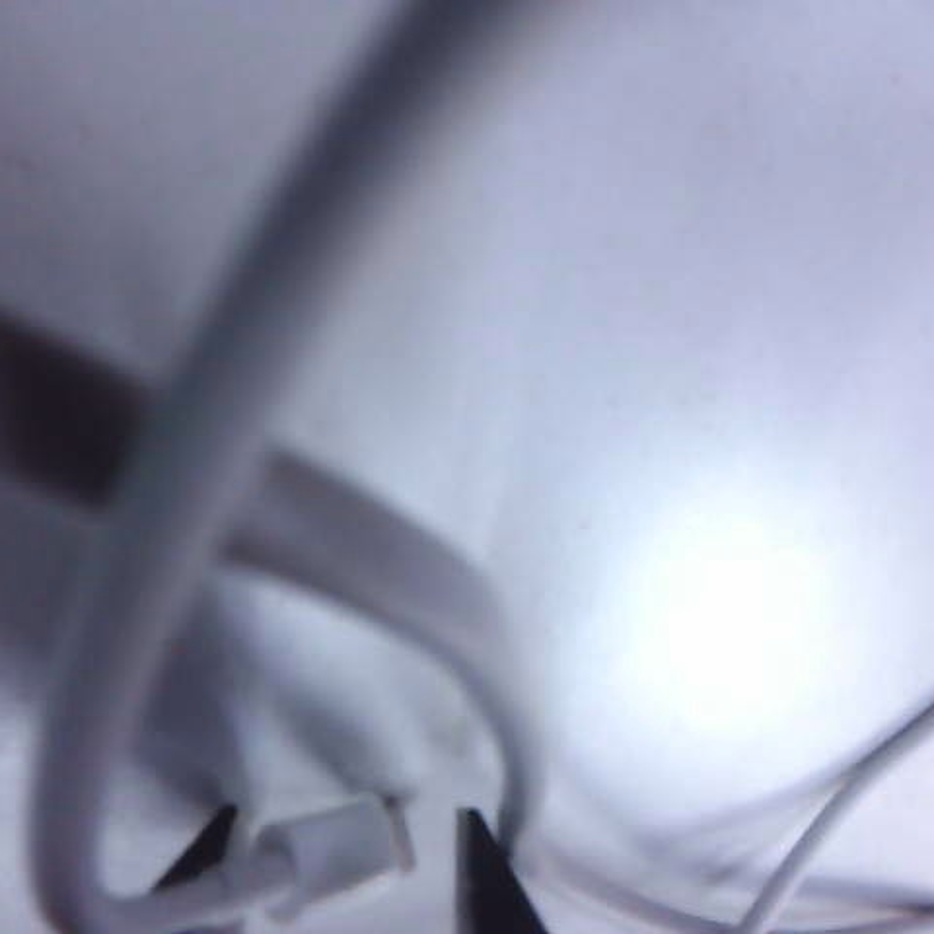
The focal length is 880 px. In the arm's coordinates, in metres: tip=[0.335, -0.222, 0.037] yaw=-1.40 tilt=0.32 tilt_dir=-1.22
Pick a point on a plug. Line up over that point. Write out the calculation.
Plug: pixel (333, 849)
Where the gripper would land: (331, 754)
Error right in the picture ≈ -0.001 m
Error up in the picture ≈ -0.010 m
Picture right, in the arm's axes = (cos(yaw), sin(yaw)) = (cos(-1.40), sin(-1.40)) = (0.170, -0.985)
Picture up, in the arm's axes = (-sin(yaw), cos(yaw)) = (0.985, 0.170)
Move = error right · picture right + error up · picture up = -0.001 · (0.170, -0.985) + (-0.010) · (0.985, 0.170) = (-0.010, -0.001) m
Goal = tip + move = (0.335, -0.222) + (-0.010, -0.001) = (0.325, -0.223) m
Length of the move = √((-0.010)² + (-0.001)²) = 0.010 m
Lined up already (within 0.02 m)? 0.010 < 0.02, so yes
